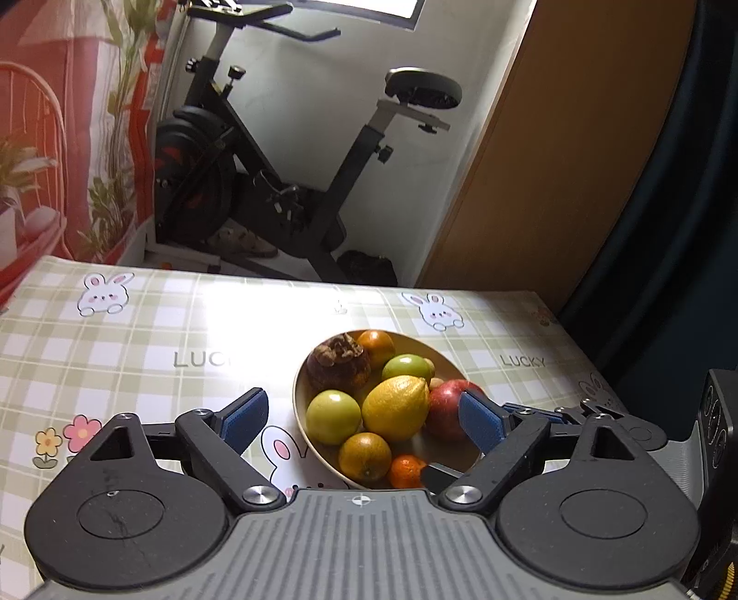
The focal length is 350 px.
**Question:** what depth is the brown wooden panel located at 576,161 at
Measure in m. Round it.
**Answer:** The depth is 0.49m.

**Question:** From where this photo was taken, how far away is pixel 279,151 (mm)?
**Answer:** Estimated at 1190mm.

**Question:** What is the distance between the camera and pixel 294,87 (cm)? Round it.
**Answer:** Around 104cm.

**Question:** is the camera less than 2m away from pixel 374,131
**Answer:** yes

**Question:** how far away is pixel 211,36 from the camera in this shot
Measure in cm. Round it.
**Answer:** Somewhere near 90cm.

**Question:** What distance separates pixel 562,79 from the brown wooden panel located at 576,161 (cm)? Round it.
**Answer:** That's roughly 15cm.

